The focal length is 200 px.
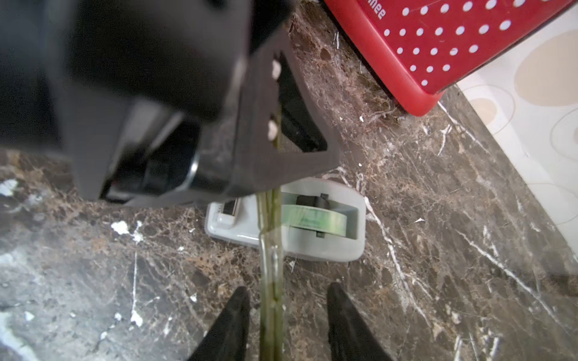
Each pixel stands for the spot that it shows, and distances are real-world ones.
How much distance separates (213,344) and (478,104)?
21.31 inches

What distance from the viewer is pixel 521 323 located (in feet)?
0.91

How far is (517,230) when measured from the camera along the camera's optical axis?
328mm

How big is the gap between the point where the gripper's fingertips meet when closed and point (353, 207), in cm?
8.4

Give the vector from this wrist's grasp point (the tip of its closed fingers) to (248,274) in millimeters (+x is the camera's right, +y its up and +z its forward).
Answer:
(-32, -20, 66)

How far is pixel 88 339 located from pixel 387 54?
34.6 cm

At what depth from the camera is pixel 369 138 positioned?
247mm

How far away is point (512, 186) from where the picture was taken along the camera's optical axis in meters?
0.35

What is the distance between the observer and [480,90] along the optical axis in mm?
378

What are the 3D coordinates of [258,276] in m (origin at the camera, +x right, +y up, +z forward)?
(-0.024, -0.073, 0.164)

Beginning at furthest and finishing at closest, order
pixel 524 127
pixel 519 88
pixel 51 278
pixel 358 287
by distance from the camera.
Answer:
pixel 524 127 > pixel 519 88 > pixel 358 287 > pixel 51 278

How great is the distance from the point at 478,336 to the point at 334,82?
33.4 cm

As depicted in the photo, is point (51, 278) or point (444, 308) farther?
point (444, 308)

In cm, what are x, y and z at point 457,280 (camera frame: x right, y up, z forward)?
(20.9, -11.6, 24.9)

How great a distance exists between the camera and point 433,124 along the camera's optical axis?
0.30 metres

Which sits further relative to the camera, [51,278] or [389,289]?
[389,289]

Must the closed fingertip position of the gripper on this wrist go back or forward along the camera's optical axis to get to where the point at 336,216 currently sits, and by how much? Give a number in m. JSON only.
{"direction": "forward", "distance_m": 0.039}

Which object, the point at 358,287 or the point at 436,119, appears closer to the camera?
the point at 358,287

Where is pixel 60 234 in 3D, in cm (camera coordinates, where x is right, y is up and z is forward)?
(-14.2, -3.2, 12.6)

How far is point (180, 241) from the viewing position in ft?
0.49

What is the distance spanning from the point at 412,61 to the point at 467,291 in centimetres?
26.9

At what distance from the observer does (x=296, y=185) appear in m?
0.15

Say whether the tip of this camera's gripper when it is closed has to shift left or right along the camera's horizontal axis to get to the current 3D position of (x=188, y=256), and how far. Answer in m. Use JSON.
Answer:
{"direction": "left", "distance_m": 0.074}

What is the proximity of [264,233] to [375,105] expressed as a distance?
0.25m

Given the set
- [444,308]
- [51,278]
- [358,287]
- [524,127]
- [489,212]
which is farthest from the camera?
[524,127]

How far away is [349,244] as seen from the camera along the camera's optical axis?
0.15 metres

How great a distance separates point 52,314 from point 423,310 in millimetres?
308
